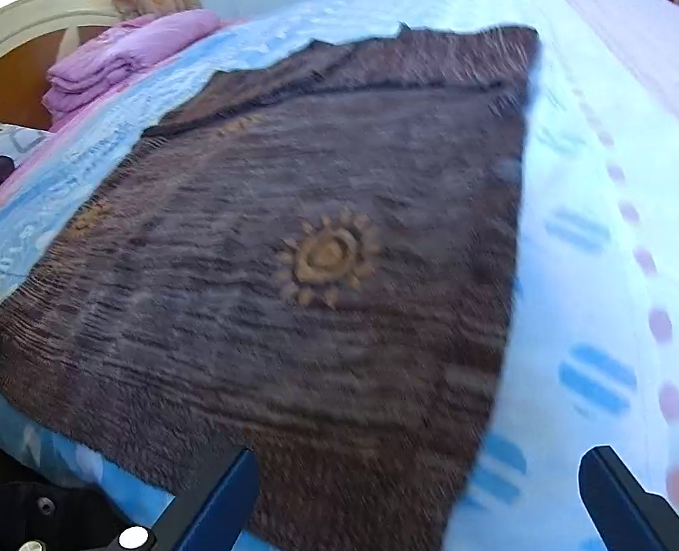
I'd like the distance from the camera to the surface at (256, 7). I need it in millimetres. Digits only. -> 2151
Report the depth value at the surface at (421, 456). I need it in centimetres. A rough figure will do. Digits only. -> 13
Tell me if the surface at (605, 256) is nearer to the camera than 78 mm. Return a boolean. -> False
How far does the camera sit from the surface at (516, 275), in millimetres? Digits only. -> 164
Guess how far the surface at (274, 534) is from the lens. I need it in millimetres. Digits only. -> 135
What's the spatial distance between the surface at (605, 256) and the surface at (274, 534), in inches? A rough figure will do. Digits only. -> 7
